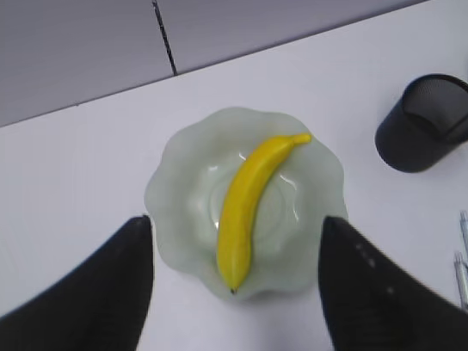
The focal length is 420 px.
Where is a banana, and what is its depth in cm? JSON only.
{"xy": [246, 201], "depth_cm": 46.7}
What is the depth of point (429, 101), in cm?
46.7
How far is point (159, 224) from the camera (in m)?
0.469
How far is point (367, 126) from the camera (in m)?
0.541
